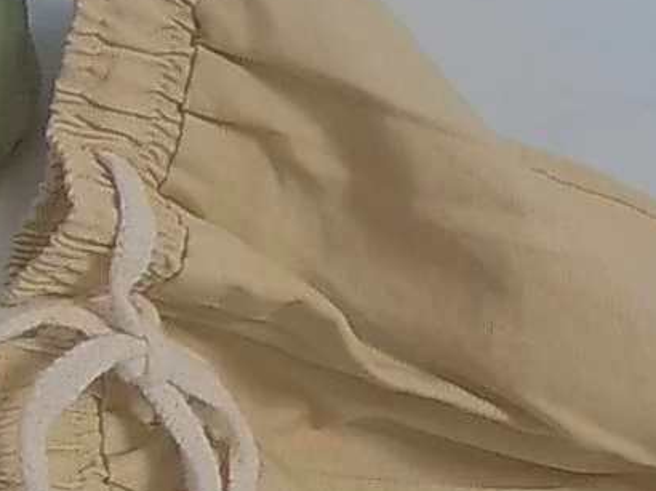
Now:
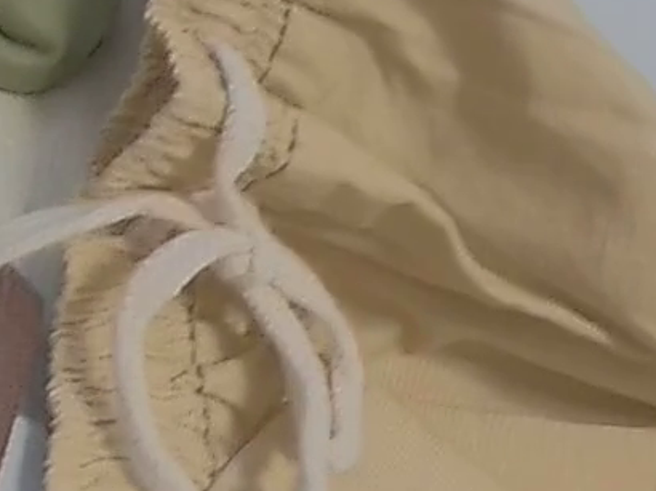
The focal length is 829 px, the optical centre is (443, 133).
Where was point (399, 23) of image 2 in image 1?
[289, 128]
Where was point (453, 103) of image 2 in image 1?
[344, 200]
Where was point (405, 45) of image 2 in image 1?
[296, 148]
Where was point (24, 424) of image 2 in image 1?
out of view
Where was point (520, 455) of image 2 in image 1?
out of view
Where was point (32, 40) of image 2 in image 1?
out of view
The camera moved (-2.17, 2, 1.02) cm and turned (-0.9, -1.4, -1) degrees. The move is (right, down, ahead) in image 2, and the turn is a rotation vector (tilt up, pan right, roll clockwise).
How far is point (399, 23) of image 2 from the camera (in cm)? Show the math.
Match in image 1: (289, 128)
Lens distortion: small
Corrected for the turn = (289, 128) rotated by (0.9, 1.4, 1) degrees = (310, 113)
Parallax in y = 113 - 23 = 90 px
Pixels from centre = 113 - 133 = -20 px
Depth = (focal length * move down - pixels from centre * move ahead) / parallax = (829 * 2 - (-20) * 1.02) / 90 = (1658 - (-20.4)) / 90 = 1678.4 / 90 = 18.6 cm
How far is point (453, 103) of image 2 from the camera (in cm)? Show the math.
Match in image 1: (344, 200)
Lens distortion: small
Corrected for the turn = (344, 200) rotated by (0.9, 1.4, 1) degrees = (364, 185)
Parallax in x = 364 - 453 = -89 px
Pixels from centre = 364 - 443 = -79 px
Depth = (focal length * move right - pixels from centre * move ahead) / parallax = (829 * (-2.17) - (-79) * 1.02) / (-89) = (-1798.93 - (-80.58)) / (-89) = -1718.35 / (-89) = 19.3 cm
